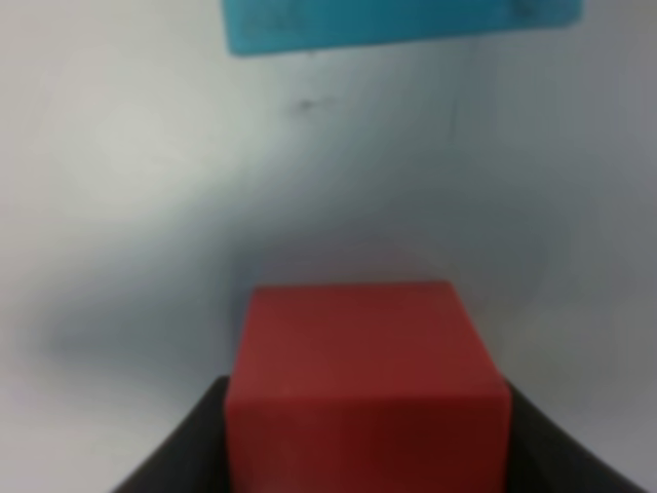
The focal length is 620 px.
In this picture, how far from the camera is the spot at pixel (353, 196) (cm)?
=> 10.6 centimeters
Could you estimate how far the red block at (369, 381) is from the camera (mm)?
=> 87 millimeters
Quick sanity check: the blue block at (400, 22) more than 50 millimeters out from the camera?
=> Yes
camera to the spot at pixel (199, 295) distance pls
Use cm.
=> 11.0 centimeters
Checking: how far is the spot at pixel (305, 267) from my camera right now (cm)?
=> 11.0 centimeters
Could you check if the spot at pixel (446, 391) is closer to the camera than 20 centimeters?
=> Yes
